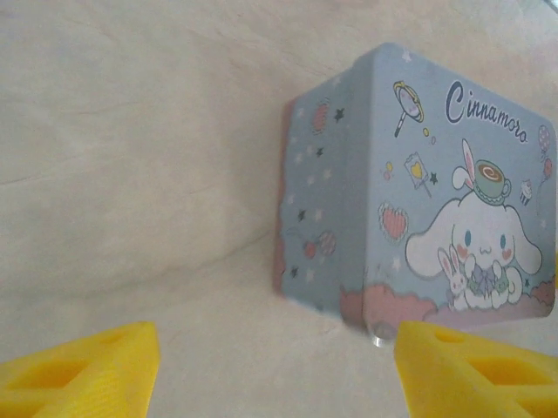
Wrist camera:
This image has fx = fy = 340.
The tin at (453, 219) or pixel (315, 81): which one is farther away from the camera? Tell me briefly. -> Between the tin at (453, 219) and pixel (315, 81), the object deeper in the scene is pixel (315, 81).
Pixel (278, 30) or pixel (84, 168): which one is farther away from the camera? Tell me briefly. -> Between pixel (278, 30) and pixel (84, 168), the object deeper in the scene is pixel (278, 30).
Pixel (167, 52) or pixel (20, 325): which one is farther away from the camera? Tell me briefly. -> Between pixel (167, 52) and pixel (20, 325), the object deeper in the scene is pixel (167, 52).
